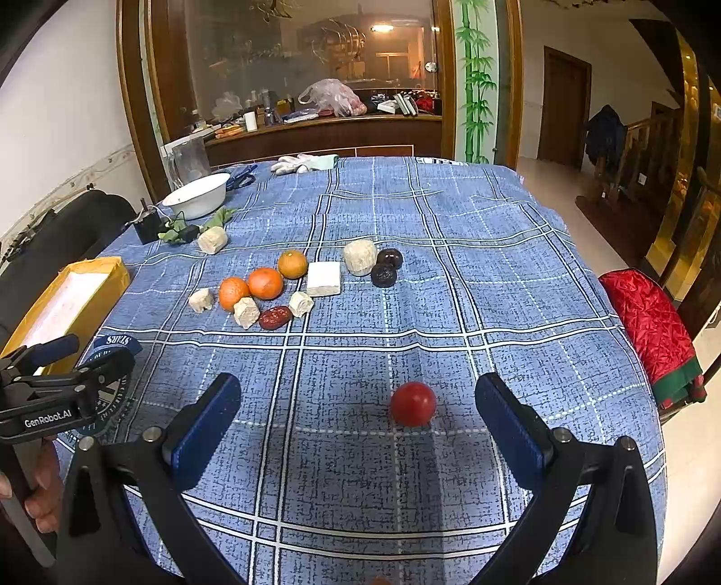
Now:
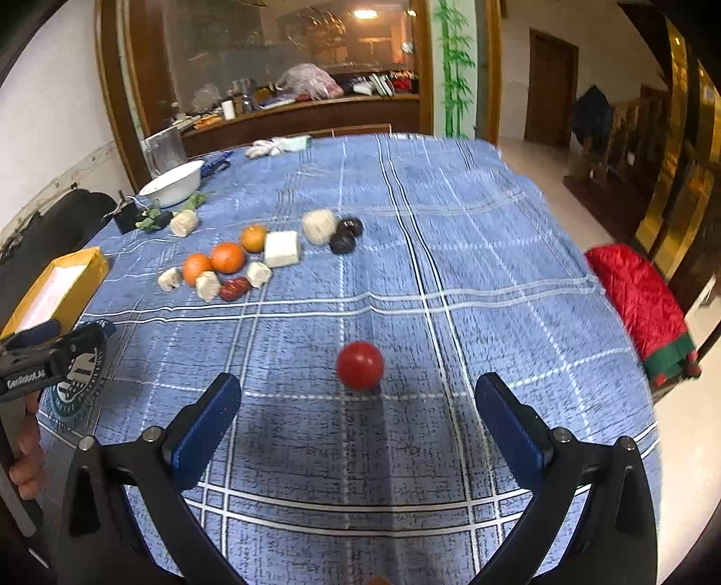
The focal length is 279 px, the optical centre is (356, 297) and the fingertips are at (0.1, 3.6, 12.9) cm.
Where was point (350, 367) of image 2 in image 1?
[405, 406]
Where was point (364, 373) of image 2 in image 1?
[419, 412]
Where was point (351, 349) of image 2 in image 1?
[407, 389]
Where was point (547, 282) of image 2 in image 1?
[575, 320]
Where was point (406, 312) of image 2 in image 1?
[450, 349]
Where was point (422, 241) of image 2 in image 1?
[460, 276]
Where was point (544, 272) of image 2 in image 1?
[572, 310]
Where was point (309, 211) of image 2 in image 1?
[348, 239]
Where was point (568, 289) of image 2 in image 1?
[593, 327]
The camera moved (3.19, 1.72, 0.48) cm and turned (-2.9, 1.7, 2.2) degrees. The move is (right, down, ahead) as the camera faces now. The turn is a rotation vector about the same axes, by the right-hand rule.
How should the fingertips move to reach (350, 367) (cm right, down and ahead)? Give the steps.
In image 1: (405, 406)
Lens distortion: too large to triangulate
Depth by eye ≈ 15.6 cm
Right of the camera = (x − centre x) × depth ÷ focal length = (350 − 356) × 15.6 ÷ 279 = -0.3 cm
Down from the camera = (y − centre y) × depth ÷ focal length = (367 − 297) × 15.6 ÷ 279 = 3.9 cm
Offset = (right, down, depth) − fingertips = (-0.3, 3.9, 15.6) − (0.1, 3.6, 12.9) = (-0.4, 0.3, 2.7) cm
Between the fingers? no
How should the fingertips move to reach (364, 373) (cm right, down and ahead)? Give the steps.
In image 1: (419, 412)
Lens distortion: too large to triangulate
Depth by eye ≈ 15.5 cm
Right of the camera ≈ 0.4 cm
Down from the camera ≈ 4.4 cm
Offset = (right, down, depth) − fingertips = (0.4, 4.4, 15.5) − (0.1, 3.6, 12.9) = (0.3, 0.8, 2.6) cm
Between the fingers? no
